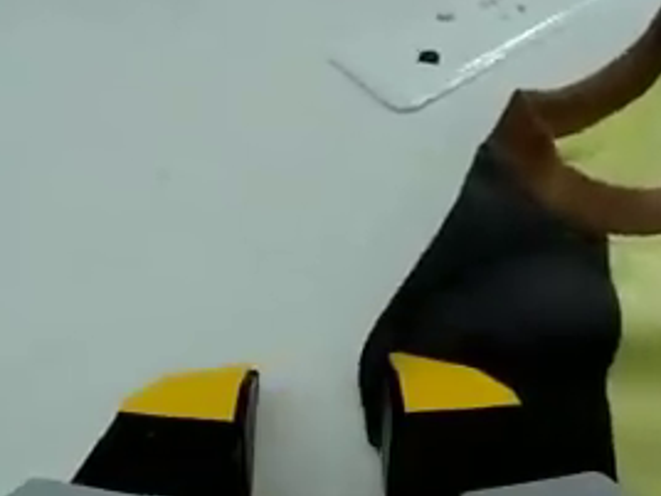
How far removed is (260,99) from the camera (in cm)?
21.3

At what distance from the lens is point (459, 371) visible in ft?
0.350

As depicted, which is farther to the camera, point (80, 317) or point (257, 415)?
point (80, 317)

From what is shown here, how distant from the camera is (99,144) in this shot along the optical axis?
8.18 inches

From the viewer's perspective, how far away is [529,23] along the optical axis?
22.5cm

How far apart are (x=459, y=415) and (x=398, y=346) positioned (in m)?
0.043

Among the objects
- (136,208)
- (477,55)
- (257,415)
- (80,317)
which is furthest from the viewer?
(477,55)

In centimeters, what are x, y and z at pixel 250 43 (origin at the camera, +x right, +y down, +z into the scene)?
(-3.9, -9.8, 23.8)

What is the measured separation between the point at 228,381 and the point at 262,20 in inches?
7.97

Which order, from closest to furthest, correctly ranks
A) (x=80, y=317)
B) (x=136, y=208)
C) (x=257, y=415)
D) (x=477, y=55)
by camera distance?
(x=257, y=415)
(x=80, y=317)
(x=136, y=208)
(x=477, y=55)

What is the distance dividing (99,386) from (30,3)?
31.4cm

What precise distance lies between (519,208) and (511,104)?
0.116ft

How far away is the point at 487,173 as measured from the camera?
0.148 meters

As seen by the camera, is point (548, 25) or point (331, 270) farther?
point (548, 25)

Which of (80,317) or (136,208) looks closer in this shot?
(80,317)

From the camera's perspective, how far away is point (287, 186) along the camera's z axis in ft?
0.604

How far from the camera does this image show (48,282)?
16.9 centimetres

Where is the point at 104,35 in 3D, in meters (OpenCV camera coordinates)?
(-0.131, -0.117, 0.262)

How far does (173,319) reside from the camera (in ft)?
0.518

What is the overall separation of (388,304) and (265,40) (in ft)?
0.518

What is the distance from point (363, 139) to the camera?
0.193 metres

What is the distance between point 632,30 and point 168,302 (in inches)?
9.51

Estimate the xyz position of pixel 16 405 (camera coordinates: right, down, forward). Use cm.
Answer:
(-9.8, 5.6, 14.2)
